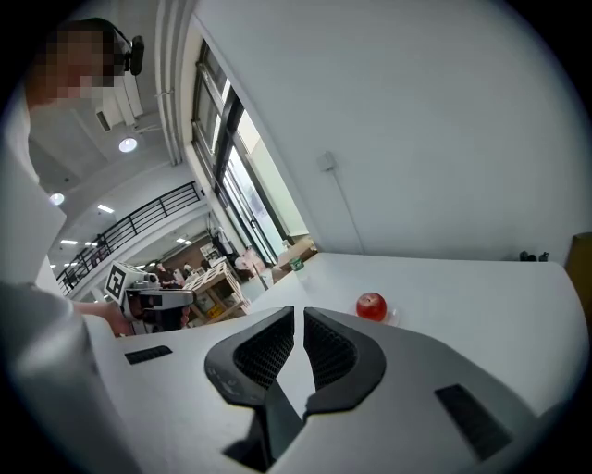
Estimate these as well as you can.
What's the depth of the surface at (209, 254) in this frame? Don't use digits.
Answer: Four hundred forty-six centimetres
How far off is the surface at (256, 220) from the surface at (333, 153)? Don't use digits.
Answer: One hundred ninety-three centimetres
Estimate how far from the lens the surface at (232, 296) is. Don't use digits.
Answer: One hundred four centimetres
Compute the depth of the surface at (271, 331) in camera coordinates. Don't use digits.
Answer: Eight centimetres
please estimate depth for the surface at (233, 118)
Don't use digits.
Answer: One hundred thirty centimetres
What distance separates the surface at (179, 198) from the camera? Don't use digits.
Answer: Three hundred forty centimetres
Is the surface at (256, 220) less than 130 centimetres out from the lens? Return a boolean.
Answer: False
